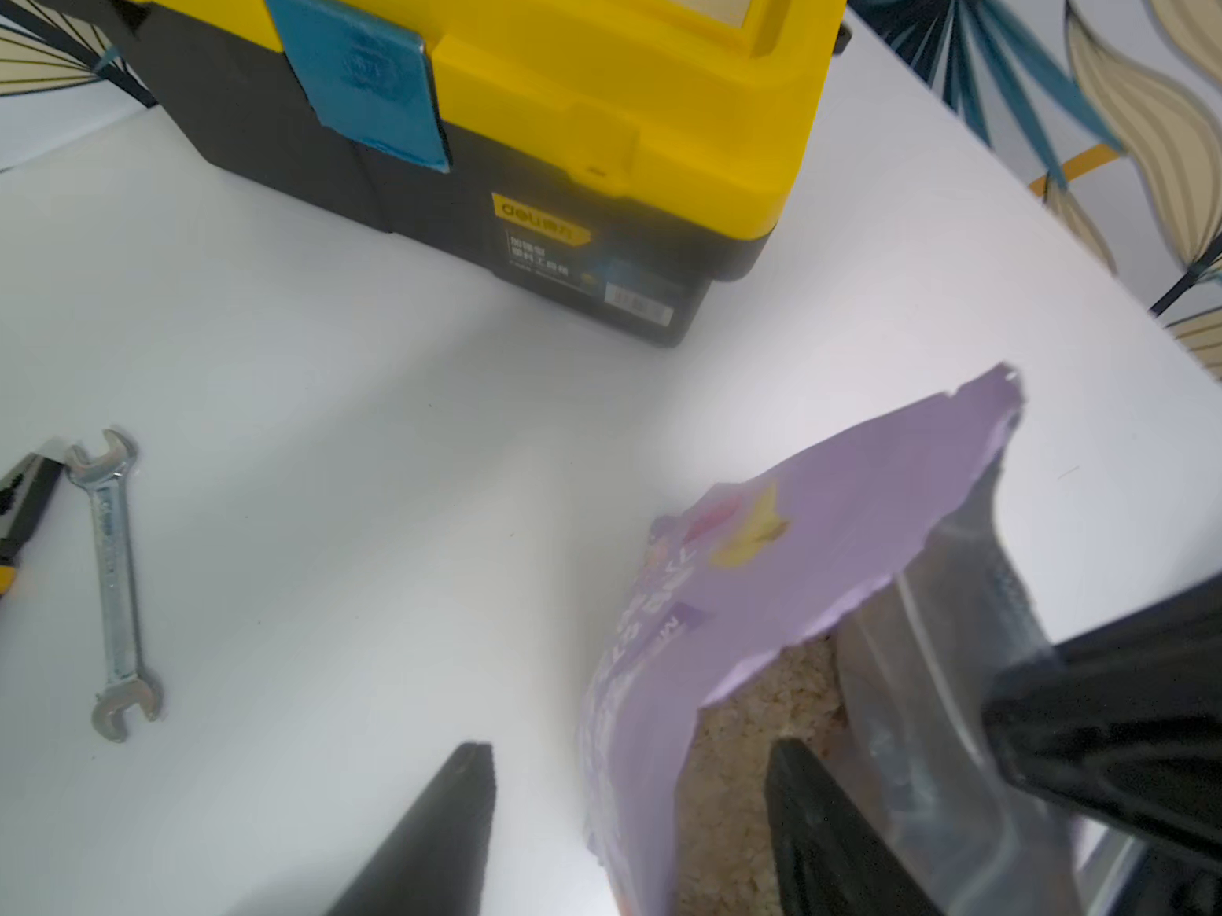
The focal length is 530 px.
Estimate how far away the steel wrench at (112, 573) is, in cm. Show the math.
Real size ≈ 12.3 cm
Edge pixels: (101, 457), (126, 707)
Size in pixels = √((126 − 101)² + (707 − 457)²) = 251 px
Depth = focal length × real size / size in pixels = 530 × 12.3 / 251 = 26.0 cm
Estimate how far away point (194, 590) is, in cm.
27.8
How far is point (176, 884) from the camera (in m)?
0.244
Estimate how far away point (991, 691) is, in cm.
9.6
